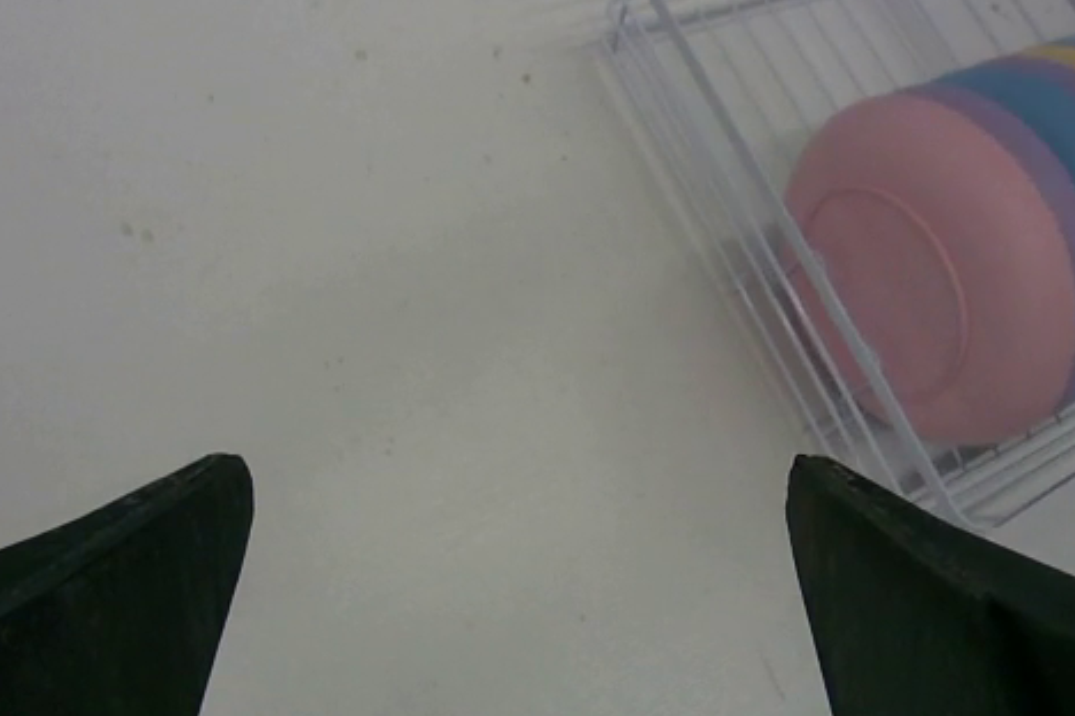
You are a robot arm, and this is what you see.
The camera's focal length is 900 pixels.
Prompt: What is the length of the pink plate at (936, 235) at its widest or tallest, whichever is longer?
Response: 17.8 centimeters

